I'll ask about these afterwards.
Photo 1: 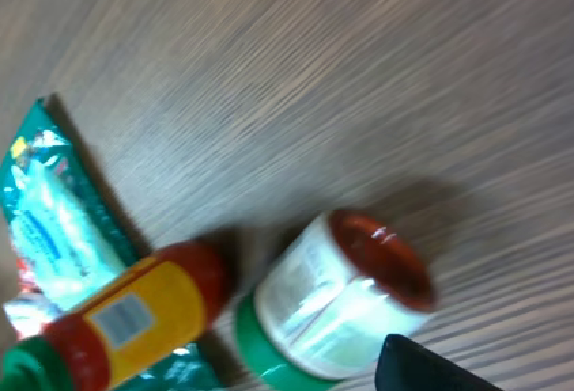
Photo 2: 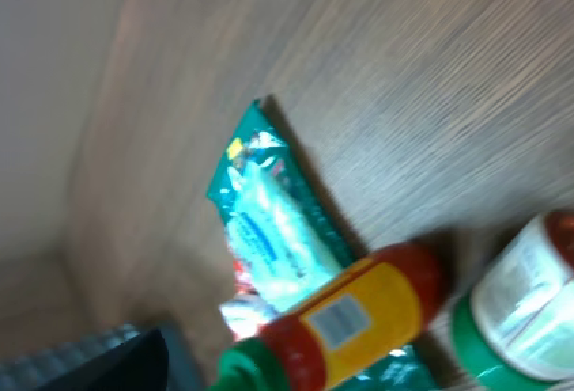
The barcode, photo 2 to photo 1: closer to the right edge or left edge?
left edge

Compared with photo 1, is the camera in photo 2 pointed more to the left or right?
left

